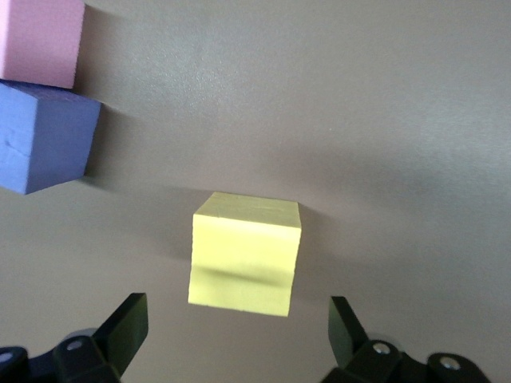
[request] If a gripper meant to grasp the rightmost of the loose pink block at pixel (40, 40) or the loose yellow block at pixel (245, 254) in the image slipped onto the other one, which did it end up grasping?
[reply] the loose pink block
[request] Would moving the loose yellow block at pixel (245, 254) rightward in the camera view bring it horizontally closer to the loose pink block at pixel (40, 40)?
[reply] no
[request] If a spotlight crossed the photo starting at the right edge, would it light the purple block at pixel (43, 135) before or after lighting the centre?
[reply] after
